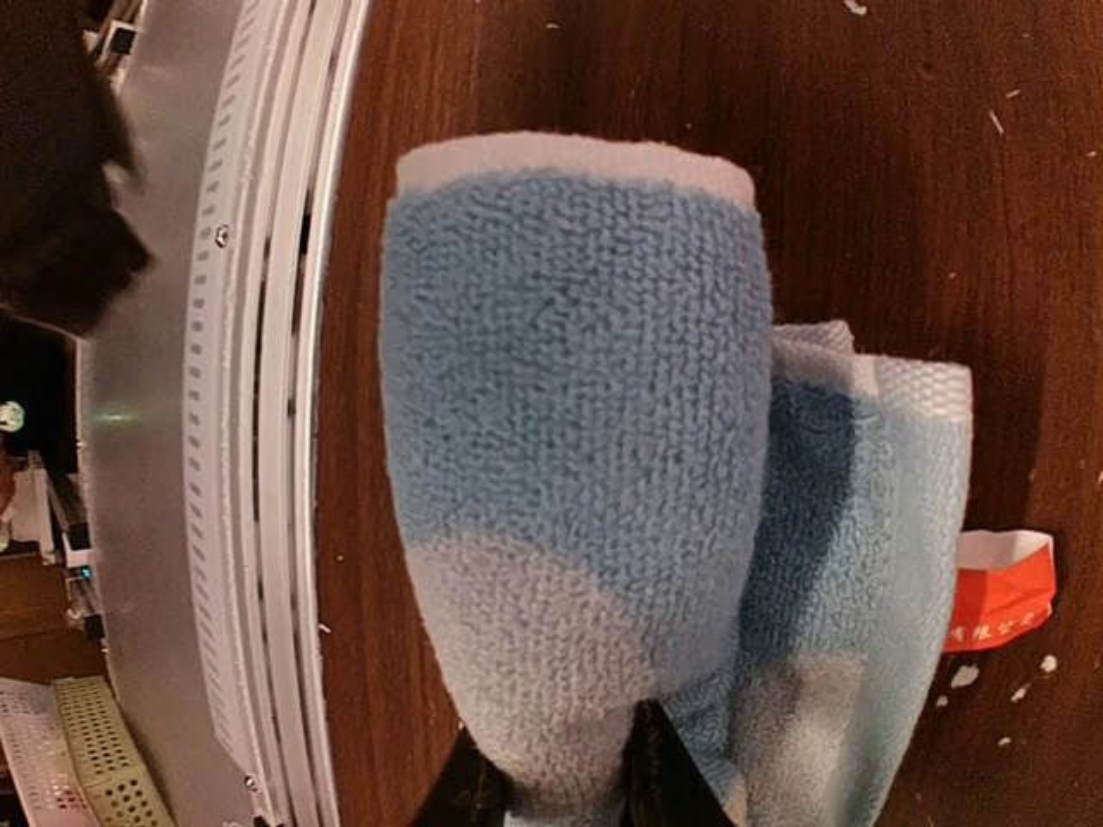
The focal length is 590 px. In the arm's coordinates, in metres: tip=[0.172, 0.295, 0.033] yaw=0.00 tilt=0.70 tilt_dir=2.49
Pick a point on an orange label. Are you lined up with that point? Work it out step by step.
Orange label: pixel (1000, 586)
Spot straight below the gripper: (638, 669)
Offset right in the image ~ 0.068 m
Offset up in the image ~ 0.026 m
Image right, in the arm's axes = (cos(yaw), sin(yaw)) = (cos(0.00), sin(0.00)) = (1.000, 0.000)
Image up, in the arm's axes = (-sin(yaw), cos(yaw)) = (0.000, 1.000)
Move = offset right * image right + offset up * image up = 0.068 * (1.000, 0.000) + 0.026 * (0.000, 1.000) = (0.068, 0.026) m
New position = tip + move = (0.172, 0.295) + (0.068, 0.026) = (0.240, 0.321) m
Length of the move = sqrt(0.068**2 + 0.026**2) = 0.073 m
Lined up (within 0.02 m)? 0.073 >= 0.02, so no
